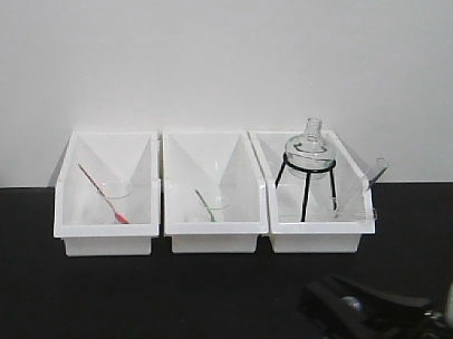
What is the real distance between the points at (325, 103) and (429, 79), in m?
0.188
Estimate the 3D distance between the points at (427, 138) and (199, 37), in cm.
47.5
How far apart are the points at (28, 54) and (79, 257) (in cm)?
35.1
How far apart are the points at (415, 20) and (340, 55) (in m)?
0.135
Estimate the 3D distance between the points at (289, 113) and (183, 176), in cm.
22.6
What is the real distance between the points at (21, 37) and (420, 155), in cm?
75.7
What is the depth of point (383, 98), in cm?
98.9
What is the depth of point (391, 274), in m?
0.381
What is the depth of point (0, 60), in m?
0.932
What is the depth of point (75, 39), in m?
0.920
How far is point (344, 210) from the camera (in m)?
0.880
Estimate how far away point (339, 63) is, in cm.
95.5
